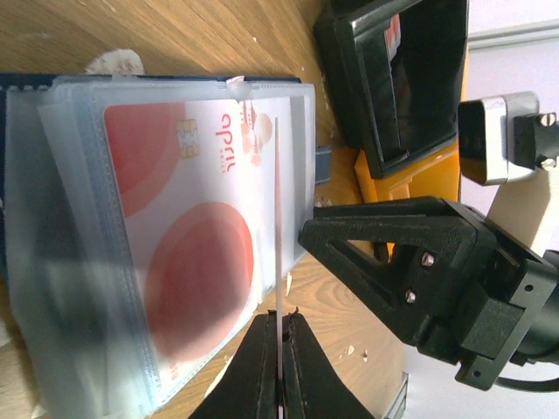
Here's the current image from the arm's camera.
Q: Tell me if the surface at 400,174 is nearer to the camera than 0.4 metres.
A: Yes.
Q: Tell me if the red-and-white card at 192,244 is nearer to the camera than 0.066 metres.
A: No.
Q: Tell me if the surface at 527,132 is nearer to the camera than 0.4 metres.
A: Yes.
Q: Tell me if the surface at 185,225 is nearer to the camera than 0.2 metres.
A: Yes.
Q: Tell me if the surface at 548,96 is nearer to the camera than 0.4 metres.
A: No.
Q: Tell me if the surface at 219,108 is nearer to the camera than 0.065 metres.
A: No.
